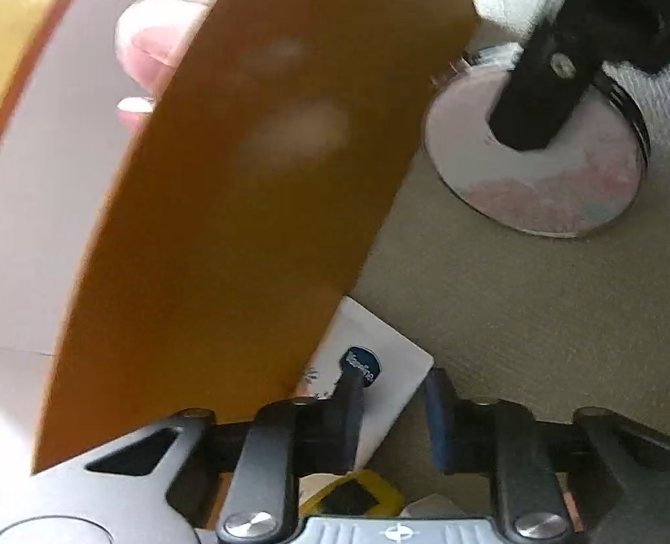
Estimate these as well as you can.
Q: So how far is the spot at (329, 314) from the white packet at pixel (388, 361)?
a: 0.6 inches
b: 1.3 inches
A: b
Q: Camera-to-white packet at pixel (388, 361) range?
a: 6.9 inches
b: 10.9 inches
A: a
Q: What's the camera's distance to the spot at (70, 259)?
a: 12.8 inches
b: 6.4 inches
A: a
Q: If I drew a straight line from the spot at (70, 259) to the spot at (555, 270), how long would it be?
a: 12.6 inches
b: 17.8 inches
A: a
Q: Roughly how far is the spot at (54, 324) from the spot at (590, 382) in the actual scene?
a: 7.9 inches
b: 4.6 inches
c: 13.7 inches
d: 23.8 inches
A: c
Q: depth from camera for the spot at (590, 382)
a: 2.5 inches
b: 5.3 inches
A: b
